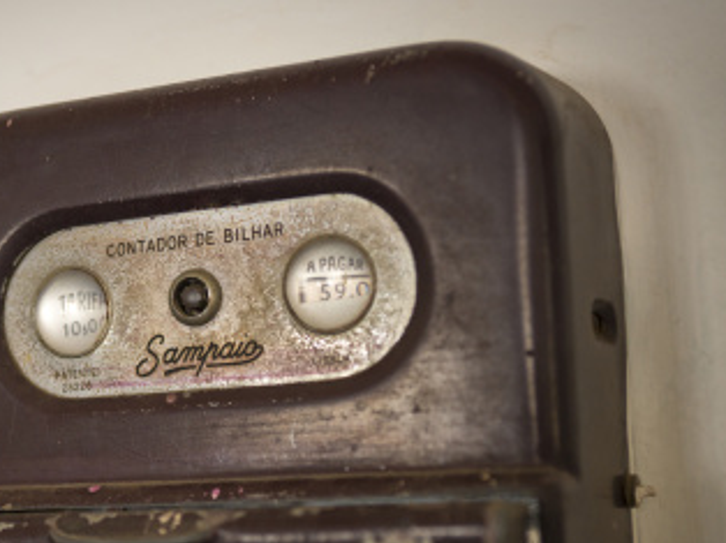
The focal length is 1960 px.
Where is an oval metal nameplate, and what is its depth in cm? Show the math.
Location: (213, 296)
Opposite edges: (5, 324), (412, 273)
Apparent size = √((412 - 5)² + (324 - 273)²) = 410 px
True size ≈ 12.9 cm
Distance from the camera = focal length · true size / apparent size = 1960 · 12.9 / 410 = 61.7 cm
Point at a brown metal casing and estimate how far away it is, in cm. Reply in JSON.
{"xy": [327, 440], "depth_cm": 58.9}
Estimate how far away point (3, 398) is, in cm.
64.0
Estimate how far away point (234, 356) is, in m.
0.614
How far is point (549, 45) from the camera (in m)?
0.668
